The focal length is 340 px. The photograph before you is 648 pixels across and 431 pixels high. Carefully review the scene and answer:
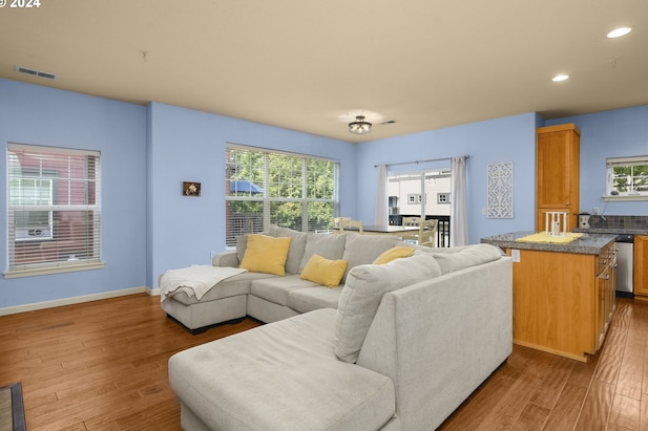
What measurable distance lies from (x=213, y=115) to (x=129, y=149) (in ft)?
4.24

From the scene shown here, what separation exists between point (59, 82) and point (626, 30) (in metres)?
5.68

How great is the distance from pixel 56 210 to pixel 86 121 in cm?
120

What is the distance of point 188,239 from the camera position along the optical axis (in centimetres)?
499

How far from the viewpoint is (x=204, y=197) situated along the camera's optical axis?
517 cm

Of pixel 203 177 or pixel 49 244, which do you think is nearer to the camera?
pixel 49 244

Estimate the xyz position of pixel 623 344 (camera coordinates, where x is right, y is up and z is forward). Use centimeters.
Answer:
(257, -111, 284)

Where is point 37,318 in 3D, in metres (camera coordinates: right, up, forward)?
(-3.14, -1.13, 3.74)

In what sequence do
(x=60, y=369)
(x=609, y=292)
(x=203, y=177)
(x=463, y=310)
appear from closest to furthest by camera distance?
(x=463, y=310)
(x=60, y=369)
(x=609, y=292)
(x=203, y=177)

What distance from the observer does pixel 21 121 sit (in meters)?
3.98

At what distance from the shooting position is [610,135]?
16.4 feet

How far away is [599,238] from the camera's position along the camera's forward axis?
3085mm

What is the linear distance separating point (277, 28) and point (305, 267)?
224 cm

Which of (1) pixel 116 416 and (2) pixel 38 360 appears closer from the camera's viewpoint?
(1) pixel 116 416

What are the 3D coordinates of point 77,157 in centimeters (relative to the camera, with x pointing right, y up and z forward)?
(-321, 75, 443)

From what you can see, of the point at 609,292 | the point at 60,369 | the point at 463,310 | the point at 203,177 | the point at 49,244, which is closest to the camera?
the point at 463,310

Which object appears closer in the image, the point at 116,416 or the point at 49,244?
the point at 116,416

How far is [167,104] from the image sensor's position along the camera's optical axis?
15.7 ft

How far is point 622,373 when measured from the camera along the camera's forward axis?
7.65 ft

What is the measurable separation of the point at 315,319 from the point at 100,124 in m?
4.21

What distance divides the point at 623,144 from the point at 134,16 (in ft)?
20.5

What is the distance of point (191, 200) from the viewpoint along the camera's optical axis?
5034 mm

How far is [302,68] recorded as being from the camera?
3.53 m
